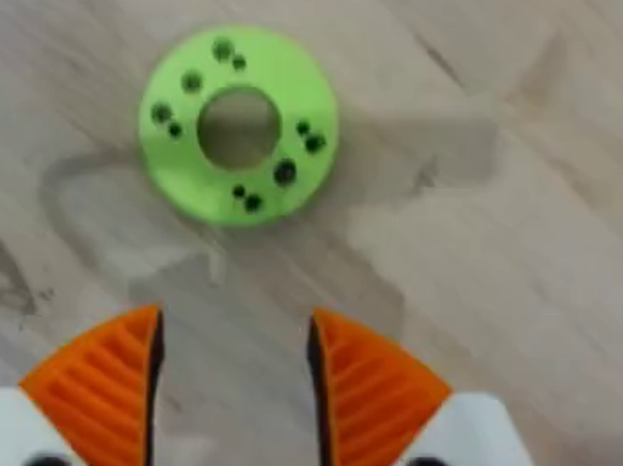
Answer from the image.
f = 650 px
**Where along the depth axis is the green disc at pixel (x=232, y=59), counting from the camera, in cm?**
The green disc at pixel (x=232, y=59) sits about 28.0 centimetres away.

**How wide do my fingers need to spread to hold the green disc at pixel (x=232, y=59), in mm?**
It measures about 87 millimetres.

